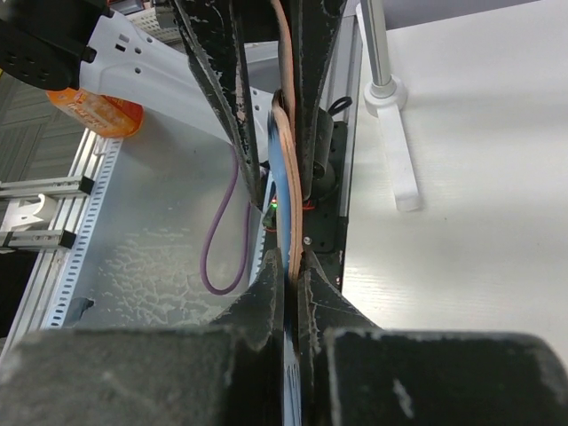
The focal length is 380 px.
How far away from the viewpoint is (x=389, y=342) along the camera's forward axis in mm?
33

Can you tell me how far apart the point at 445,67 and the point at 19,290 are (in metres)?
1.091

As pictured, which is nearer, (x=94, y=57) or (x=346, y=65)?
(x=94, y=57)

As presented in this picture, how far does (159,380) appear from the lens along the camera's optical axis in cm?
3.2

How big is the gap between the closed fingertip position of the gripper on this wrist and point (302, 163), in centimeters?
3.9

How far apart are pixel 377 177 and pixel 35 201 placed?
70.3cm

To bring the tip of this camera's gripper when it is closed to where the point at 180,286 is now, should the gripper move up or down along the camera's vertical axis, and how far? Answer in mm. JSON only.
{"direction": "down", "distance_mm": 92}

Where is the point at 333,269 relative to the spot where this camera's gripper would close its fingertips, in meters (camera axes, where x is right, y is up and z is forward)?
(0.060, -0.055, 0.341)

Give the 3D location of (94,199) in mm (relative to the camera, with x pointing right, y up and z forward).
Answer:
(-352, 26, 725)

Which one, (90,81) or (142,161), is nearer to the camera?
(90,81)

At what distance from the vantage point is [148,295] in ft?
1.941

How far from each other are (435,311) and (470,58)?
354mm

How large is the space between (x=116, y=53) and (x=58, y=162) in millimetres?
2157

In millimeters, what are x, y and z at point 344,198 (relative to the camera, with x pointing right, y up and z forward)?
(83, 20, 522)

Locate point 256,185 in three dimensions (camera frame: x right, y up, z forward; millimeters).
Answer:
(-11, 11, 163)

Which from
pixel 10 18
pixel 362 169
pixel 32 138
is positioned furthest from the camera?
pixel 32 138

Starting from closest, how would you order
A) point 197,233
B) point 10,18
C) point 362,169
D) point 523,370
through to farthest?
point 523,370 < point 10,18 < point 362,169 < point 197,233

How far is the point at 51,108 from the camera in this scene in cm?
243.5

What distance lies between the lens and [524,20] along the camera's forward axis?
51.2 centimetres

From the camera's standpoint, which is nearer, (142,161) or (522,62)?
(522,62)

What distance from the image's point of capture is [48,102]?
97.58 inches

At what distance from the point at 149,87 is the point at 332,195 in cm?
26.8

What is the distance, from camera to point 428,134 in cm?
50.6

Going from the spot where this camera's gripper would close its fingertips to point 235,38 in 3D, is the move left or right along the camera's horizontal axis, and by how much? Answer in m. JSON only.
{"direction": "left", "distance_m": 0.020}

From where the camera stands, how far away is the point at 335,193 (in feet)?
1.705

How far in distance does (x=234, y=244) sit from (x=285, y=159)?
44.4cm

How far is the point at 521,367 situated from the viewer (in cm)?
3.1
